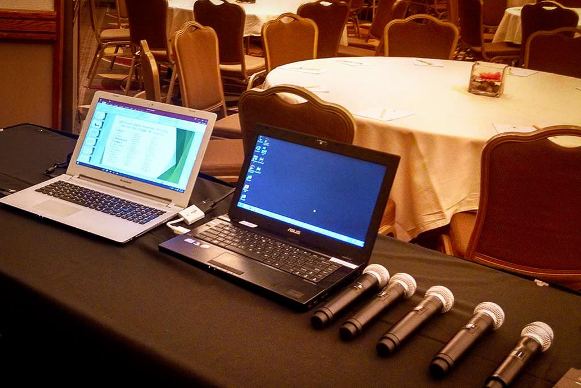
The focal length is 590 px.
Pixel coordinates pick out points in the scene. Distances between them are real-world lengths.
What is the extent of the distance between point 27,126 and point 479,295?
5.21ft

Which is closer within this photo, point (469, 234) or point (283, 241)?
point (283, 241)

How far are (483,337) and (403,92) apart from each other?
2053mm

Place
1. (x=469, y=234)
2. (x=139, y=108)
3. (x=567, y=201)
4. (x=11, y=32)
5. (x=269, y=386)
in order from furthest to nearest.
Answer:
(x=11, y=32)
(x=469, y=234)
(x=567, y=201)
(x=139, y=108)
(x=269, y=386)

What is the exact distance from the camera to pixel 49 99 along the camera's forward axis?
2961 mm

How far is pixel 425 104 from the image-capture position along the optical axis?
265 centimetres

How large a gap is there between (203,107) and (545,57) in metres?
2.22

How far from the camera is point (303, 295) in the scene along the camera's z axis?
3.42ft

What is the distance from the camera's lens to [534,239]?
1924 mm

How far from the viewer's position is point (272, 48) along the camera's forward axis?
399 cm

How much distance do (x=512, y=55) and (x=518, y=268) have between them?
4.08 meters

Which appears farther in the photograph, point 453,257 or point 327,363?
point 453,257

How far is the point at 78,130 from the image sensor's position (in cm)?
355

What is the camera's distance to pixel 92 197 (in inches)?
56.4

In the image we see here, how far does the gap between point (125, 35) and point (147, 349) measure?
4.86 m

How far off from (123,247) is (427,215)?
4.72ft

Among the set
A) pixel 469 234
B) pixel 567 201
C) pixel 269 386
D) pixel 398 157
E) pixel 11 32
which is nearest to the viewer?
pixel 269 386

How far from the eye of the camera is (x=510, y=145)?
180 cm

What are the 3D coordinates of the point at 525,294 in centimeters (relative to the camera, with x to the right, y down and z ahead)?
(45, 19, 114)

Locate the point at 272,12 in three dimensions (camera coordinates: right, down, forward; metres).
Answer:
(-0.16, -1.58, 5.19)

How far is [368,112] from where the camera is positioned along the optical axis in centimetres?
247

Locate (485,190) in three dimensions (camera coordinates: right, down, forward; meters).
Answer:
(0.63, -0.01, 1.91)

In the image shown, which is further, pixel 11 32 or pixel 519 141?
pixel 11 32
